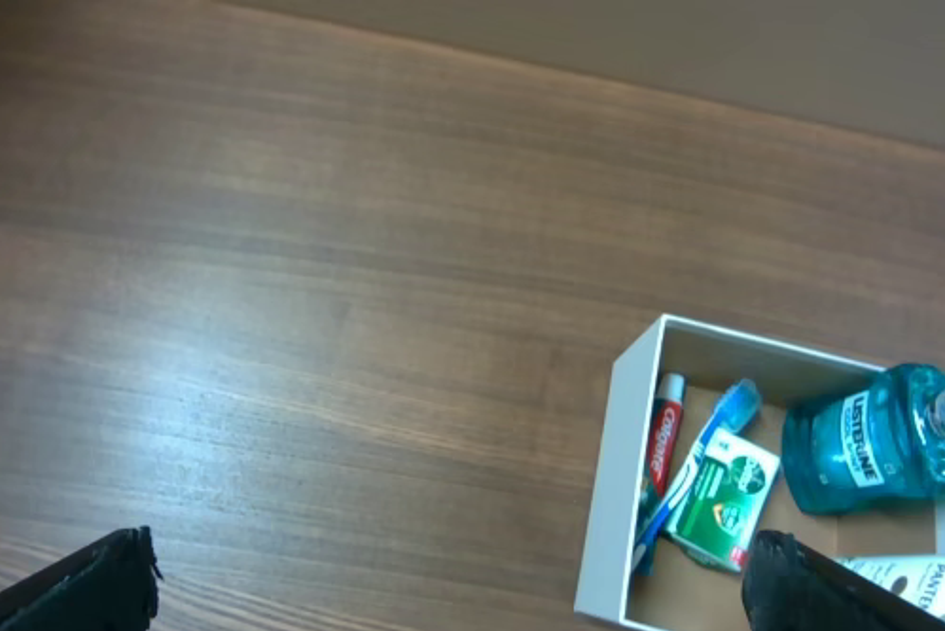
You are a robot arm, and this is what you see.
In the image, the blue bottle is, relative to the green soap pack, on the right.
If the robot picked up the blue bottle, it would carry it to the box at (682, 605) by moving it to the left in the frame.
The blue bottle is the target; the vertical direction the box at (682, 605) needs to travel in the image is up.
